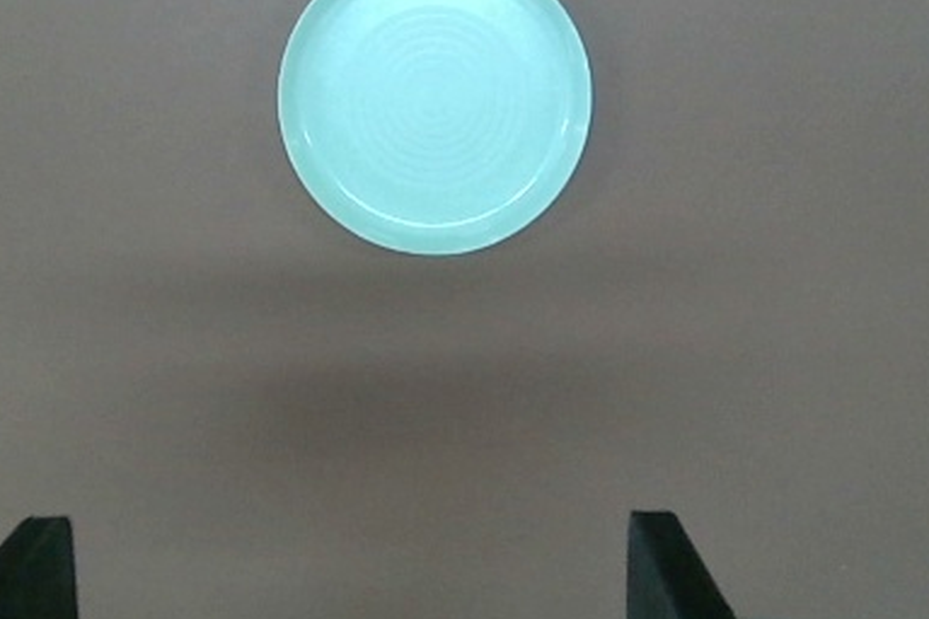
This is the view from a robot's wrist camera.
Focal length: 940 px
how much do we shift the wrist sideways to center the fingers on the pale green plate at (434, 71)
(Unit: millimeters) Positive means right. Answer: +23
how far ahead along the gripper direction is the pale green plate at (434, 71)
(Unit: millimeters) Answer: 407
